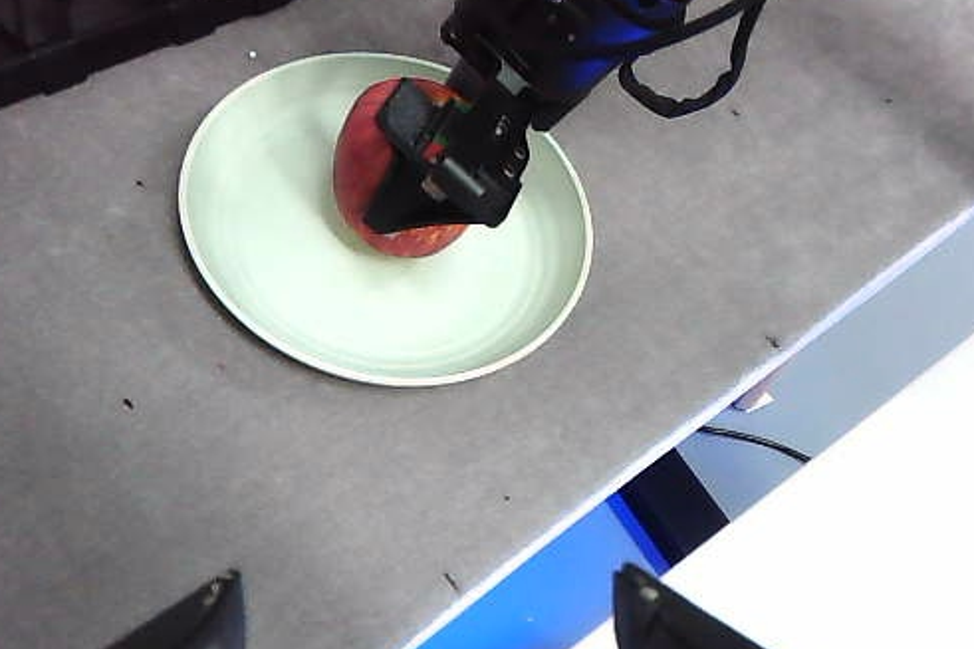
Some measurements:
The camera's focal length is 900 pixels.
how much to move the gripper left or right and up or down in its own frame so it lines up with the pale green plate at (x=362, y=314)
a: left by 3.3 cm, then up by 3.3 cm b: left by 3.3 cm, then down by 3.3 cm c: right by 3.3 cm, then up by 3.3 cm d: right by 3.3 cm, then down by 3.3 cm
b
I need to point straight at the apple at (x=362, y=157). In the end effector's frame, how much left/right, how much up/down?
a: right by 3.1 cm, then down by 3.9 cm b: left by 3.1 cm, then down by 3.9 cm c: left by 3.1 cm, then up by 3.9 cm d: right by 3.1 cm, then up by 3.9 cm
c
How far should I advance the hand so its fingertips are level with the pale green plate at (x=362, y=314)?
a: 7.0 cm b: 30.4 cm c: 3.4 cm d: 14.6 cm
b
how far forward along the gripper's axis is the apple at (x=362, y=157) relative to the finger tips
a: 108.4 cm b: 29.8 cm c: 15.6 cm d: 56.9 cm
b
